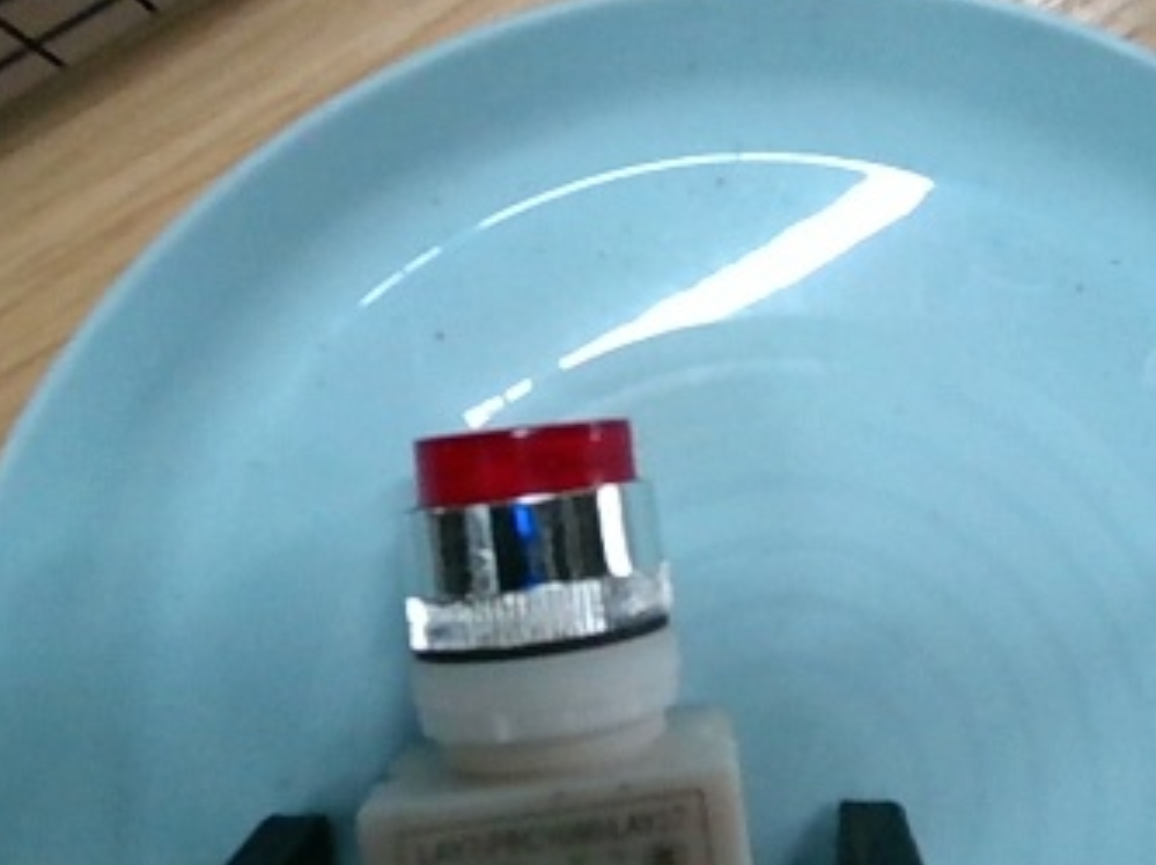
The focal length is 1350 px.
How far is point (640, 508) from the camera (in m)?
0.14
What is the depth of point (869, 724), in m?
0.16
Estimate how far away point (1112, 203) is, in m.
0.16
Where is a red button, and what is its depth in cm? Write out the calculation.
Location: (470, 467)
Edges: (416, 475), (630, 449)
Size in pixels = sqrt((630 - 416)^2 + (475 - 449)^2) = 216 px
Physical size ≈ 2.3 cm
Depth = focal length * physical size / size in pixels = 1350 * 2.3 / 216 = 14.4 cm
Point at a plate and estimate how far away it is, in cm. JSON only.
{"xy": [1126, 526], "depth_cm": 15.9}
